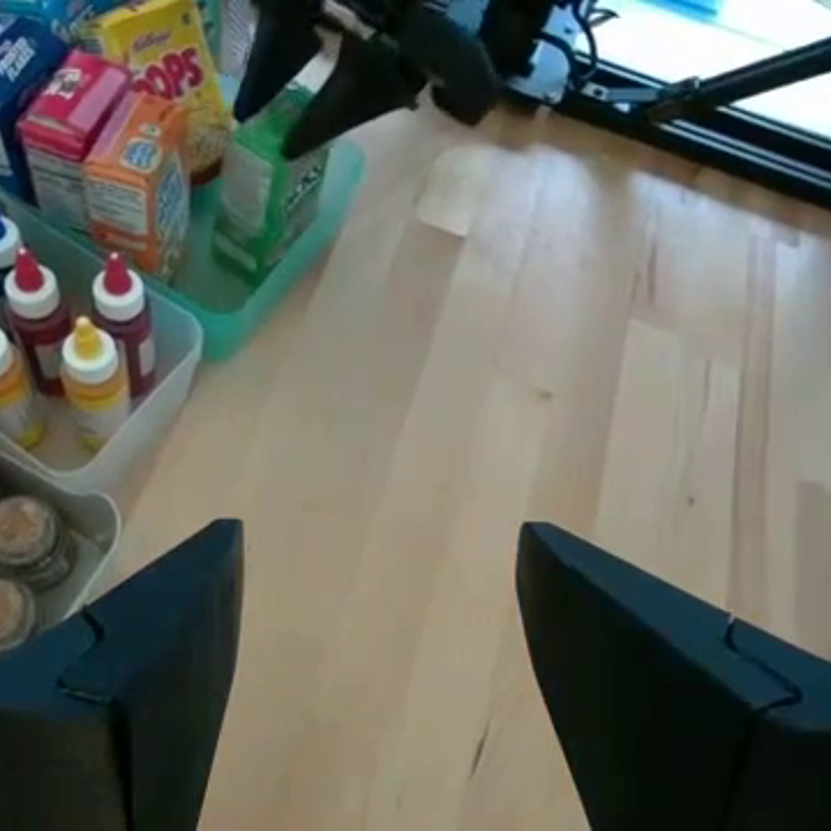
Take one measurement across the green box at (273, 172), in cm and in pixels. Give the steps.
True size ≈ 13.0 cm
Edges: (253, 280), (290, 85)
Size in the image = √((290 − 253)² + (280 − 85)²) = 198 px
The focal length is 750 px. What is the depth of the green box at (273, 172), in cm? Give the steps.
Depth = focal length × true size ÷ size in the image = 750 × 13.0 ÷ 198 = 49.2 cm
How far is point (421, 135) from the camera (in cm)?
65.4
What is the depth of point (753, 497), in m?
0.528
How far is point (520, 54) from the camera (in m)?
0.672
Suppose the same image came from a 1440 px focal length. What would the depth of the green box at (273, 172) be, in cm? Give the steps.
Depth = focal length × true size ÷ size in the image = 1440 × 13.0 ÷ 198 = 94.5 cm
